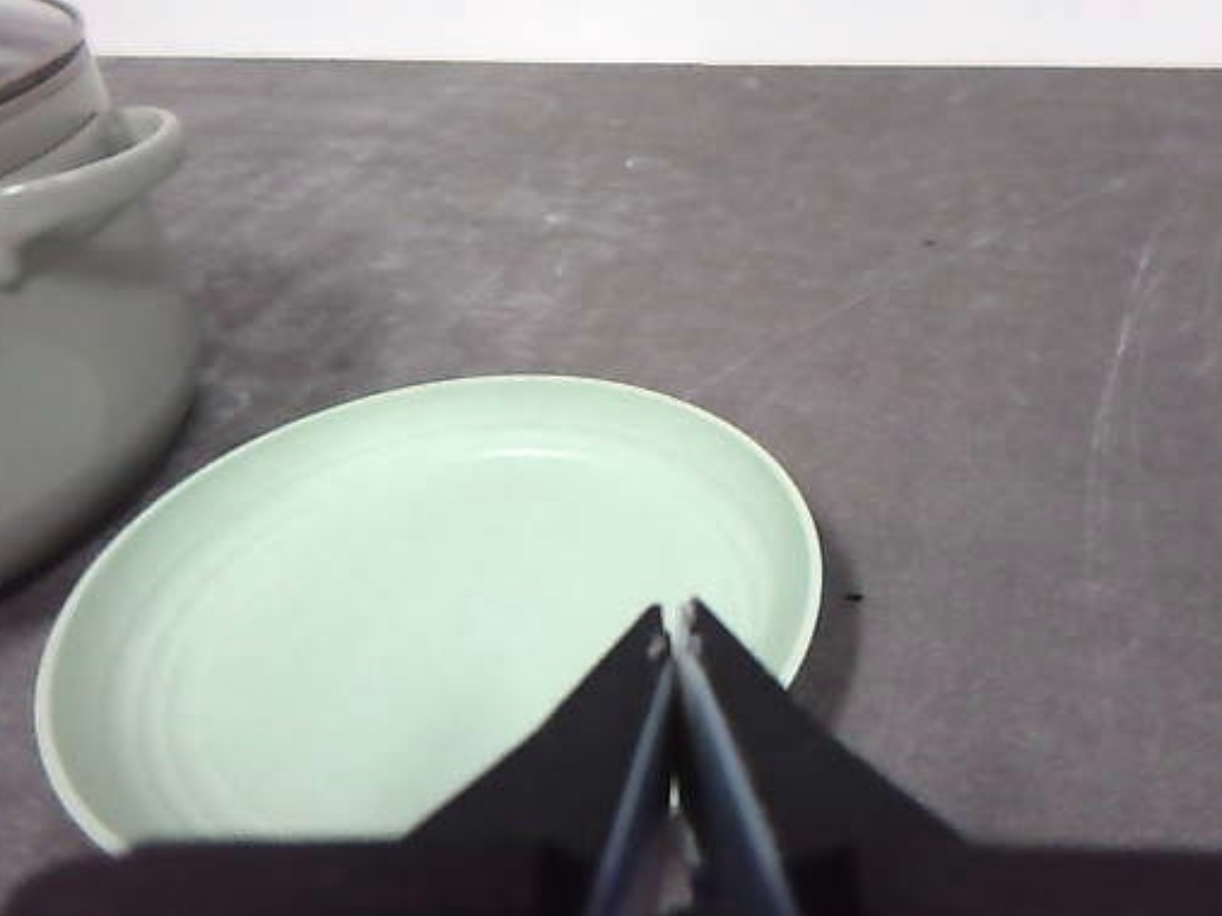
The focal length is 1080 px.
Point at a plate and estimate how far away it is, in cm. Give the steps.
Location: (316, 639)
Opposite edges: (42, 747), (771, 460)
Size in the image = √((771 - 42)² + (747 - 460)²) = 783 px
True size ≈ 19.9 cm
Distance from the camera = focal length · true size / size in the image = 1080 · 19.9 / 783 = 27.4 cm
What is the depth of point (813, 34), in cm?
75.3
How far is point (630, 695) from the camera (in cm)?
10.3
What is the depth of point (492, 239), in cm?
54.3
